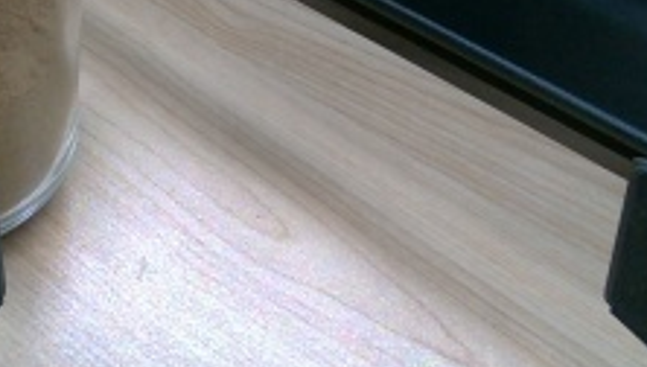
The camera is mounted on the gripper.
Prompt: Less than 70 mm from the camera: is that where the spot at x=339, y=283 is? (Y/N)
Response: N

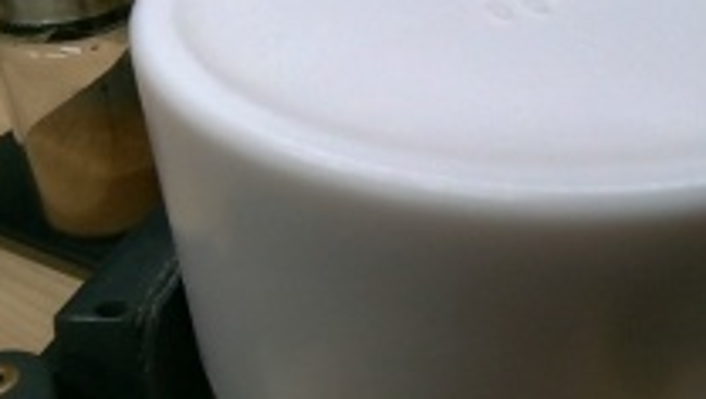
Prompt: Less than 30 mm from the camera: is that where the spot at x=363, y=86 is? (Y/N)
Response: N

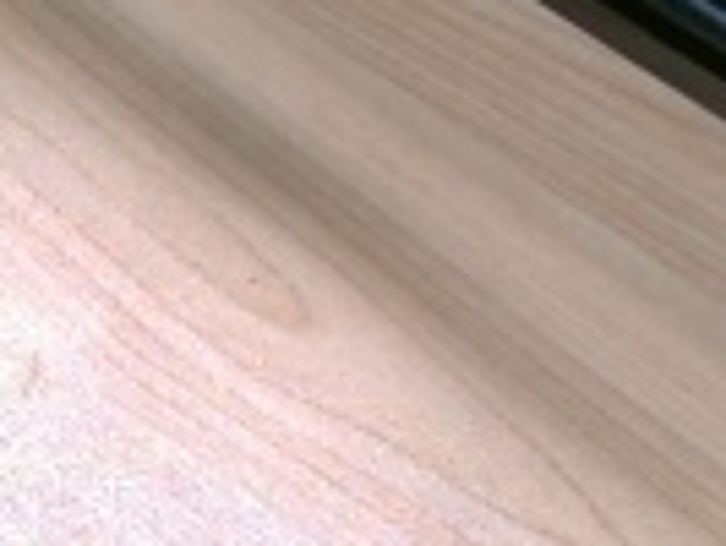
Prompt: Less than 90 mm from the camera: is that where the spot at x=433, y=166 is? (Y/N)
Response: N

